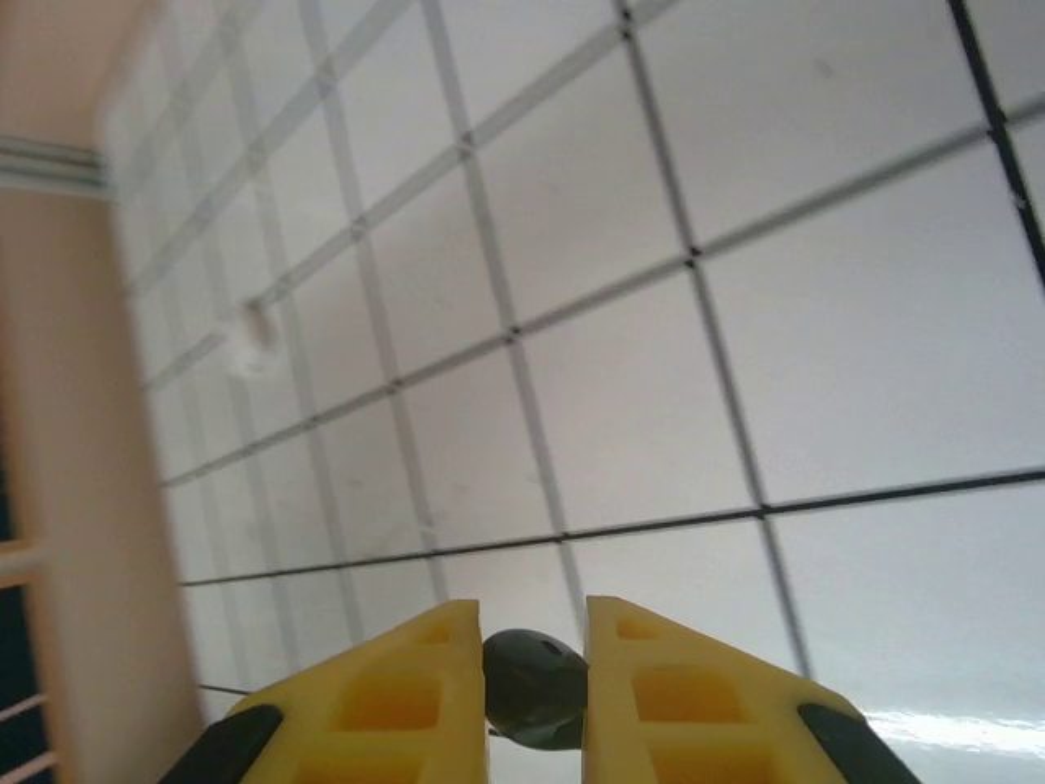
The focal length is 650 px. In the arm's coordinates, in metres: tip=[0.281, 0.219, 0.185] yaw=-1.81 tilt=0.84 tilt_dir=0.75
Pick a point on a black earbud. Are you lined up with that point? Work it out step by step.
Black earbud: at (531, 688)
Going straight down, the gripper lands at: (536, 636)
Offset right in the picture ≈ 0.001 m
Offset up in the picture ≈ -0.006 m
Picture right, in the arm's axes = (cos(yaw), sin(yaw)) = (cos(-1.81), sin(-1.81)) = (-0.237, -0.972)
Picture up, in the arm's axes = (-sin(yaw), cos(yaw)) = (0.972, -0.237)
Move = offset right × picture right + offset up × picture up = 0.001 × (-0.237, -0.972) + (-0.006) × (0.972, -0.237) = (-0.006, 0.000) m
Target = tip + move = (0.281, 0.219) + (-0.006, 0.000) = (0.275, 0.219) m
Length of the move = √((-0.006)² + 0.000²) = 0.006 m
Lined up (within 0.02 m)? 0.006 < 0.02, so yes
